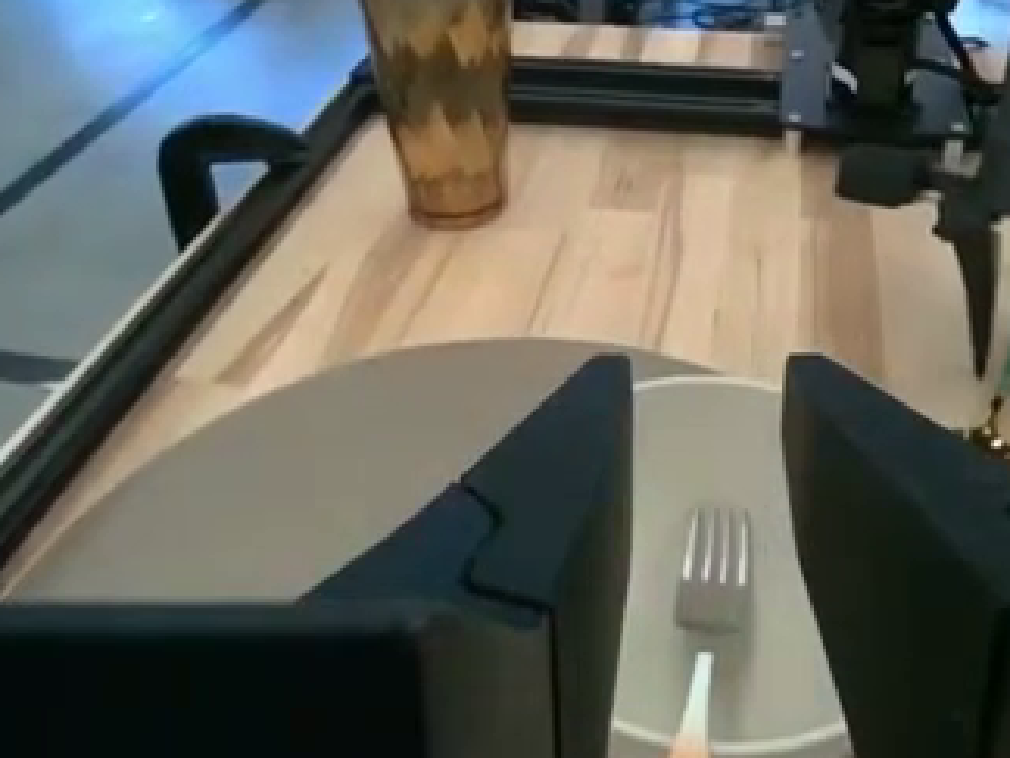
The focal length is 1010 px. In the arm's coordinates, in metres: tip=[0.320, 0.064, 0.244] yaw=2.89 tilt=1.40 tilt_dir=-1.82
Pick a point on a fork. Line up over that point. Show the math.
Fork: pixel (715, 578)
Spot straight below the gripper: below the image
Offset right in the image: about 0.011 m
Offset up in the image: about 0.186 m
Image right, in the arm's axes = (cos(yaw), sin(yaw)) = (cos(2.89), sin(2.89)) = (-0.969, 0.249)
Image up, in the arm's axes = (-sin(yaw), cos(yaw)) = (-0.249, -0.969)
Move = offset right * image right + offset up * image up = 0.011 * (-0.969, 0.249) + 0.186 * (-0.249, -0.969) = (-0.057, -0.177) m
Goal = tip + move = (0.320, 0.064) + (-0.057, -0.177) = (0.263, -0.113) m
Distance to move = sqrt((-0.057)^2 + (-0.177)^2) = 0.186 m
Lined up before moving (within 0.02 m)? 0.186 >= 0.02, so no
